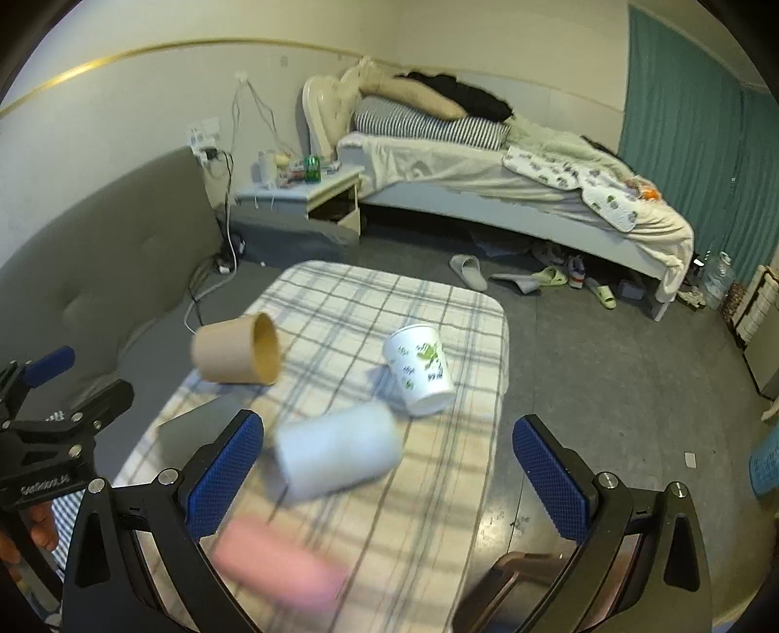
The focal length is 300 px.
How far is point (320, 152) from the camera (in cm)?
137.3
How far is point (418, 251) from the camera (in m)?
1.60
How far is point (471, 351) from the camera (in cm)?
39.2
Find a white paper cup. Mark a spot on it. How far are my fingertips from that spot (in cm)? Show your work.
Where the fingertips would meet: pixel (391, 410), depth: about 12.9 cm
White paper cup: pixel (415, 357), depth: about 30.7 cm
Ahead = object depth - fingertip depth = 30.7 - 12.9 = 17.8 cm
Right of the fingertips: about 2.6 cm
Down from the fingertips: about -0.6 cm
Straight-line distance = sqrt(ahead^2 + right^2 + down^2) = sqrt(17.8^2 + 2.6^2 + (-0.6)^2) = 18.0 cm
